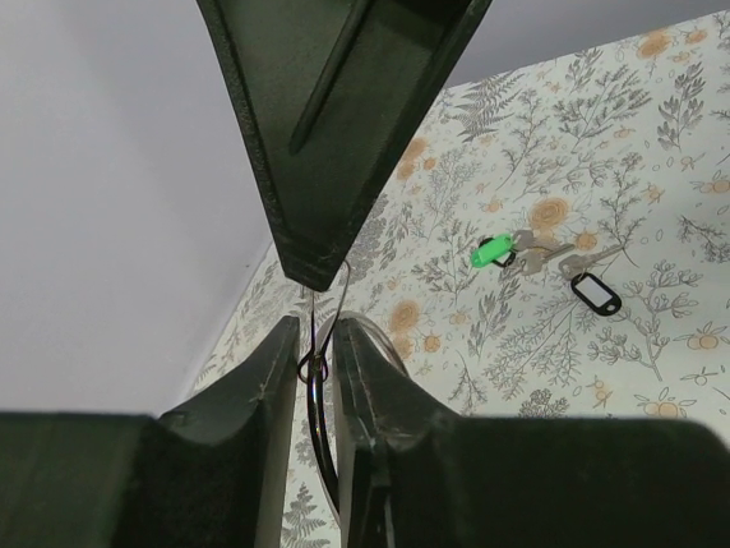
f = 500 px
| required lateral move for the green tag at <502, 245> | Right |
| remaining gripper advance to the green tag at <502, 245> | 26 centimetres |
